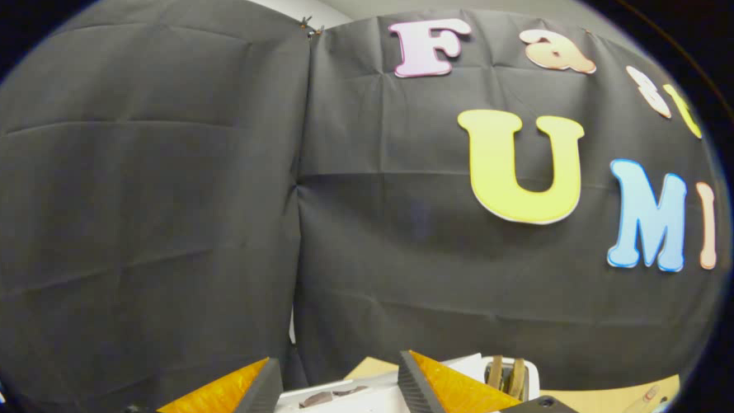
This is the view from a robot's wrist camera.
camera to the surface at (426, 249) longer than camera to the surface at (510, 402)? Return a boolean.
=> True
Could you tell me how far apart the surface at (426, 249) and the surface at (510, 402) really are? Measure in centimeters.
=> It's about 52.2 cm.
Of the two, the surface at (223, 92) and the surface at (297, 132), which is closest to the camera?
=> The surface at (223, 92).
Please tell me the depth of the surface at (235, 262) as seen from the camera. Measure in centimeters.
=> About 59.2 cm from the camera.
